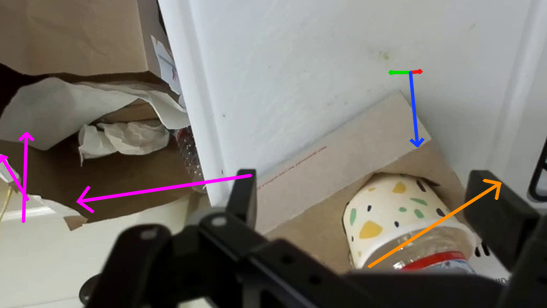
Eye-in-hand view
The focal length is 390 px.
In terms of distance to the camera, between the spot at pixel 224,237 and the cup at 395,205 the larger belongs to the cup at 395,205.
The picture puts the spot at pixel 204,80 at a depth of 303 mm.
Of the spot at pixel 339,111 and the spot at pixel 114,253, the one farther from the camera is the spot at pixel 339,111.
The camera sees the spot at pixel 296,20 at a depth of 276 mm.
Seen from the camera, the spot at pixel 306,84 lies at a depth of 306 mm.
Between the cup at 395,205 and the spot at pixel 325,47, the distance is 126 mm.
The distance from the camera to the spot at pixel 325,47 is 289 mm.
